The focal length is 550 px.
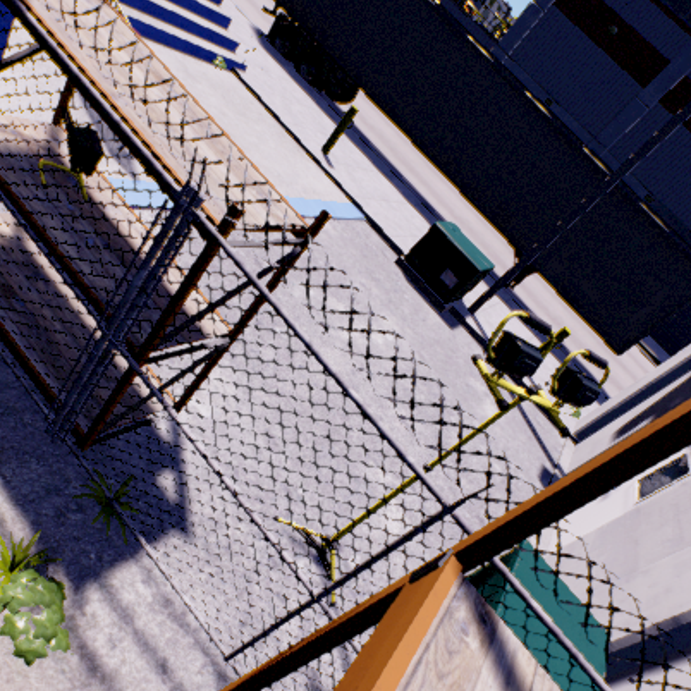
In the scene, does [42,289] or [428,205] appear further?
[428,205]

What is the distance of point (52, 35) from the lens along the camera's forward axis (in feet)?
11.0

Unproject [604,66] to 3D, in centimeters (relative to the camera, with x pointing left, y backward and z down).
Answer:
(-1380, -3382, -1483)

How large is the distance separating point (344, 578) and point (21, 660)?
1875 millimetres

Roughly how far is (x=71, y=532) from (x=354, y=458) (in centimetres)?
342

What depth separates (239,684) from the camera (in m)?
2.79

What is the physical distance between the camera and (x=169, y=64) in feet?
37.0

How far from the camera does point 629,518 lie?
6.54 metres

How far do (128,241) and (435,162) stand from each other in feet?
46.5

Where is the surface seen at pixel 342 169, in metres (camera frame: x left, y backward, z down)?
(0.15, -14.13, -4.17)

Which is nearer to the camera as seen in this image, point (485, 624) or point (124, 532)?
point (485, 624)

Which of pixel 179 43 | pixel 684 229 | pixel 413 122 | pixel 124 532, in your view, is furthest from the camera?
pixel 684 229

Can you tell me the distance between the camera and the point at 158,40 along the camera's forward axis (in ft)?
38.6

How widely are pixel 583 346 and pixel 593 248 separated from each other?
5.80 metres

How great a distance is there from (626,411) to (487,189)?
7945 mm

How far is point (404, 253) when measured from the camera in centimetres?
1269

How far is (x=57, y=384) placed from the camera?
161 inches

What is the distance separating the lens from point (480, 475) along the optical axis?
26.4ft

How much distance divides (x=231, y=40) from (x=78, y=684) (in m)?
14.4

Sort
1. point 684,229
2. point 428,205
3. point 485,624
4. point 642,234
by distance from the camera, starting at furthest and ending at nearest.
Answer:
point 684,229, point 428,205, point 642,234, point 485,624

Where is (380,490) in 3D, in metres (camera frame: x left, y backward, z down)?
(-0.38, -6.13, 1.67)

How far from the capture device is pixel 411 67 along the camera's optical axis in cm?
1708

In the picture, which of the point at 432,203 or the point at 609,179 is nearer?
the point at 609,179
